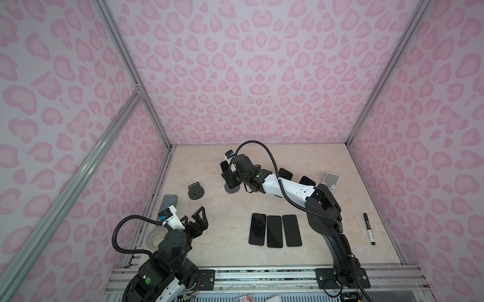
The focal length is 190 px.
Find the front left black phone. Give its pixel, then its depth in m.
(275, 221), 0.895 m
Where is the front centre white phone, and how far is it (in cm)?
(293, 237), 84.8 cm
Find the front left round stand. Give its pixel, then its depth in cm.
(195, 192), 96.1 cm
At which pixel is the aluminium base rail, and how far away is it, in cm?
(243, 279), 76.3 cm
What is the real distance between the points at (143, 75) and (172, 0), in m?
0.352
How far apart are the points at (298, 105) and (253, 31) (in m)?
0.440
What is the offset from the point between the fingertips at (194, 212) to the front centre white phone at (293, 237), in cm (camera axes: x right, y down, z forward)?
40.8, 14.7, 12.3
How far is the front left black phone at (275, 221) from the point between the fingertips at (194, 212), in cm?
38.7
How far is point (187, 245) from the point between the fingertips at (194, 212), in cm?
15.1
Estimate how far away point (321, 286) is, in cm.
73.2
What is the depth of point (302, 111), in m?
1.085
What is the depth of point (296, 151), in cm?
120.7
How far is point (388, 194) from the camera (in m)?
0.940
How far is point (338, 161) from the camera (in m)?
1.150
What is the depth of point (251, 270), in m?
0.775
